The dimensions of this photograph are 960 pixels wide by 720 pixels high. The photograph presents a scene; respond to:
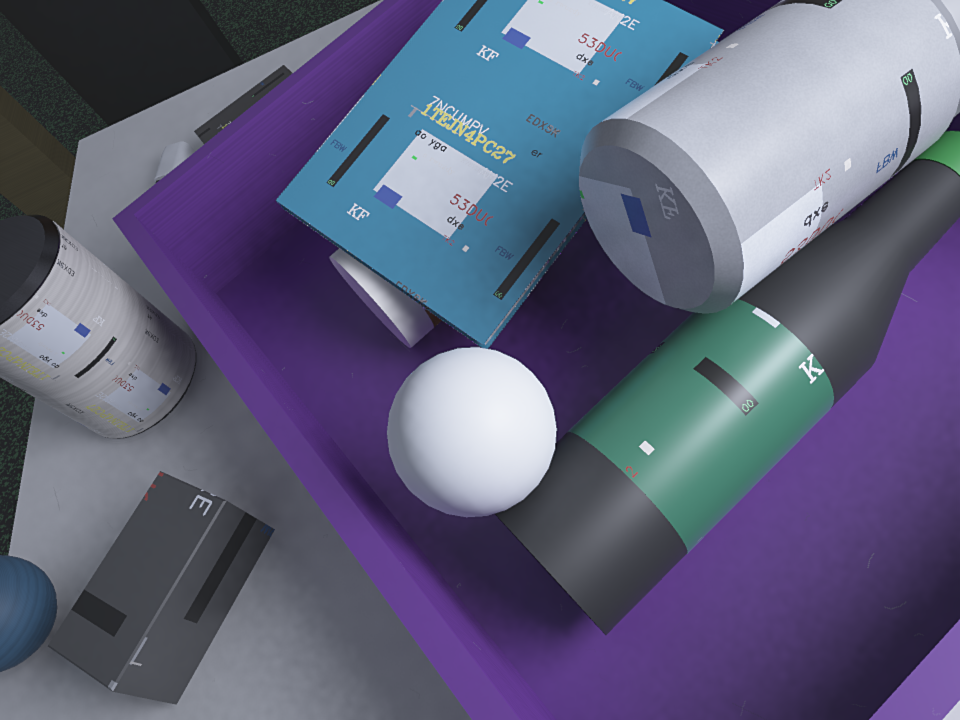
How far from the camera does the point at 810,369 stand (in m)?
0.25

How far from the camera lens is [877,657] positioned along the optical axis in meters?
0.24

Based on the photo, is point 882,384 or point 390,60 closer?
point 882,384

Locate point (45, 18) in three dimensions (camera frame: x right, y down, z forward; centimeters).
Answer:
(-94.3, -74.1, 159.7)

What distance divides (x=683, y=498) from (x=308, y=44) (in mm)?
478

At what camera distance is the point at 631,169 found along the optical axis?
9.11 inches

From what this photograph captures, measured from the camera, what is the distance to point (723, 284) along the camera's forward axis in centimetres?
23.2

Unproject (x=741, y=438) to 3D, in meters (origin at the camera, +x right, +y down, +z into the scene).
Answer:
(0.087, 0.026, 0.245)

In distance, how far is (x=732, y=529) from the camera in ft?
0.92

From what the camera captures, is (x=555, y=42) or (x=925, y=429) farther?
(x=555, y=42)

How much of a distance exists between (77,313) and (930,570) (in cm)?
36.8

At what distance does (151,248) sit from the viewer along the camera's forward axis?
0.37m

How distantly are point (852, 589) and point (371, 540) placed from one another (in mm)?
168

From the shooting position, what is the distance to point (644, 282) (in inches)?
10.55

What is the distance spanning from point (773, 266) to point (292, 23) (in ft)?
8.15

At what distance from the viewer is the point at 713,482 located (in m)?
0.24

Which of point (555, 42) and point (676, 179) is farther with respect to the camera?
point (555, 42)
